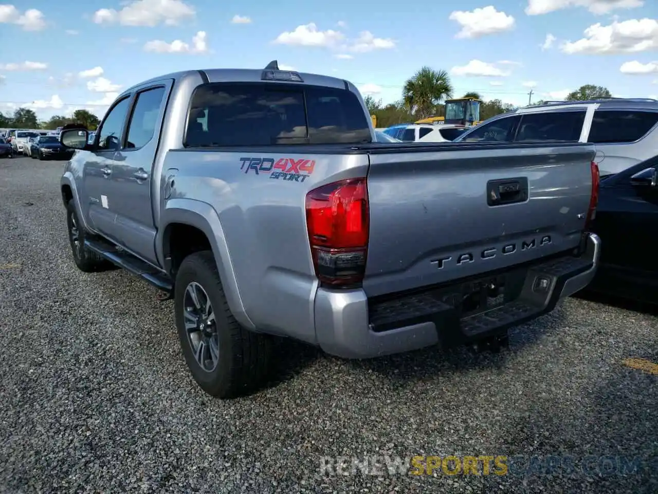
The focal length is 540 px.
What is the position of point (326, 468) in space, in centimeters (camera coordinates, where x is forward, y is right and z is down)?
(254, -1, 103)

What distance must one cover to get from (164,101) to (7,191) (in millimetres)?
13981

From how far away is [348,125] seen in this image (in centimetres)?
436

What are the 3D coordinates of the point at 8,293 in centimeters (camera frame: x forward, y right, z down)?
(523, -308, 45)

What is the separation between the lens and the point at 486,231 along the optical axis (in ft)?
8.66

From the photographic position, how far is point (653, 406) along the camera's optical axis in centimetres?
300

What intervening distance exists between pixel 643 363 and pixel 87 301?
4501mm

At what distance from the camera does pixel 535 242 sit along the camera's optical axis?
296 cm

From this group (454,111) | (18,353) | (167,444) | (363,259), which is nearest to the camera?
(363,259)

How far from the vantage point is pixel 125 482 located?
2.45m

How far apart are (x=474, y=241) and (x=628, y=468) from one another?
4.06 feet

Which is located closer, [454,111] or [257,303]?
[257,303]

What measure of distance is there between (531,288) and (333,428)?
1.31m

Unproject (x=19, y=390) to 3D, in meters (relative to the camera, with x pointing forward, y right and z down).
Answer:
(3.28, -1.87, 0.87)

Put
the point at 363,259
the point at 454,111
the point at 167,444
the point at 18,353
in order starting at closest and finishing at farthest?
1. the point at 363,259
2. the point at 167,444
3. the point at 18,353
4. the point at 454,111

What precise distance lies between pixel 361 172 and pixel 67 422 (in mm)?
2106

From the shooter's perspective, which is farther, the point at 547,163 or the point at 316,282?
the point at 547,163

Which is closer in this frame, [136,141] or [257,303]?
[257,303]

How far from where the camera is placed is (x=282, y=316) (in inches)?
97.4

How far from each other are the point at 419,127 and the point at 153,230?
52.5 feet

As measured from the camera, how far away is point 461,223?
2.52 metres

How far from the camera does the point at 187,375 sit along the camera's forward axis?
3471 millimetres

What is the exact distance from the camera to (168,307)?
476 centimetres
